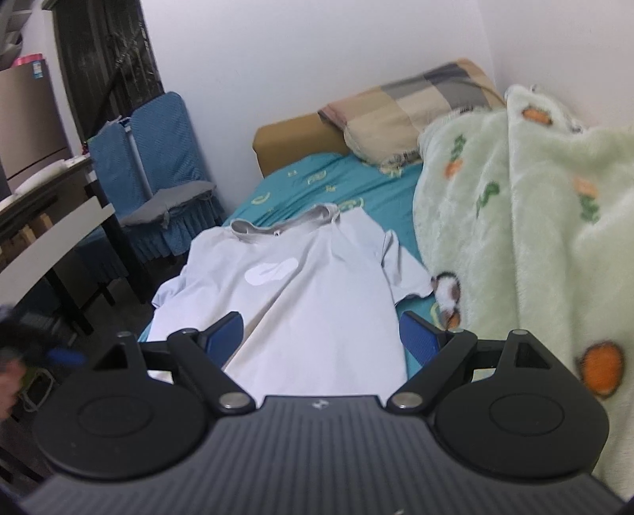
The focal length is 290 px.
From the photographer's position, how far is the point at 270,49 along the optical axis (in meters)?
1.035

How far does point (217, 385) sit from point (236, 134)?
4.449ft

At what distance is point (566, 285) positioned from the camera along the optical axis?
0.182m

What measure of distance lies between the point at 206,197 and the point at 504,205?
1.229m

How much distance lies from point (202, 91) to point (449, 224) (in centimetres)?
126.7

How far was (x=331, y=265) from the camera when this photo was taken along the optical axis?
0.470 m

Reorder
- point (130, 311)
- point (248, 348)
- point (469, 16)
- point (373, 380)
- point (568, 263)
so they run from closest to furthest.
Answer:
point (568, 263) < point (373, 380) < point (248, 348) < point (469, 16) < point (130, 311)

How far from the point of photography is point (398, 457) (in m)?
0.039

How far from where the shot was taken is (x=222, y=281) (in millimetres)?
518

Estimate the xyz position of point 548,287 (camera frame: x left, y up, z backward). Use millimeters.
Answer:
(-190, -36, -191)

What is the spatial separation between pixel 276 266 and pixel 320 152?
2.339ft

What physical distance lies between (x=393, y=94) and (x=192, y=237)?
969mm

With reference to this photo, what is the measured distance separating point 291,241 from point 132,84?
4.940 feet

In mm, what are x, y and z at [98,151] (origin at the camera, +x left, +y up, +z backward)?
(1311, 542, -1298)

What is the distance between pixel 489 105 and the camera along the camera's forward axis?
0.834 m

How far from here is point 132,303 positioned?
52.25 inches

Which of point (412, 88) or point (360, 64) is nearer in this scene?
point (412, 88)

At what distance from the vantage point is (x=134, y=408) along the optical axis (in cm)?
4.5

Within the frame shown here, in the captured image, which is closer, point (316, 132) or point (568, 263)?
point (568, 263)

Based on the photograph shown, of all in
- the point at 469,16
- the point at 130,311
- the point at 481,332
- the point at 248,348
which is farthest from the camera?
the point at 130,311

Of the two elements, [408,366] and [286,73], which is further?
[286,73]

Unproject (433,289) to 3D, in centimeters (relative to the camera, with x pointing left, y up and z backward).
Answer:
(-15.3, -6.3, -38.1)

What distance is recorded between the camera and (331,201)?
71.8cm
